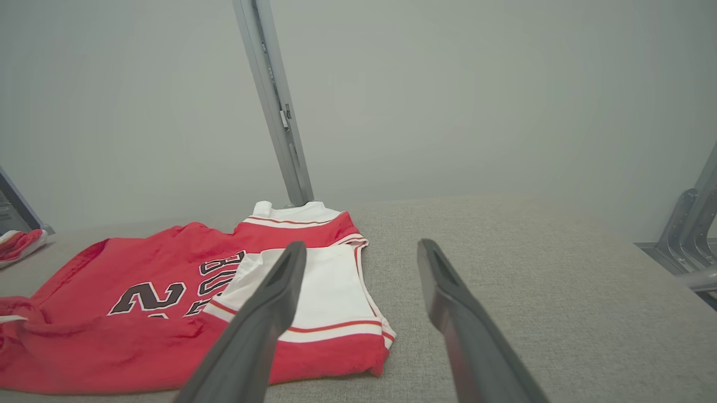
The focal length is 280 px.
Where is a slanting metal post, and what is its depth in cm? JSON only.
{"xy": [294, 172], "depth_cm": 76.4}
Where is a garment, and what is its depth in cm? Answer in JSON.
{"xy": [110, 333], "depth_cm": 23.7}
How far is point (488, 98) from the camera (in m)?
0.609
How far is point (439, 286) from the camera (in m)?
0.085
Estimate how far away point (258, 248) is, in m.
0.339
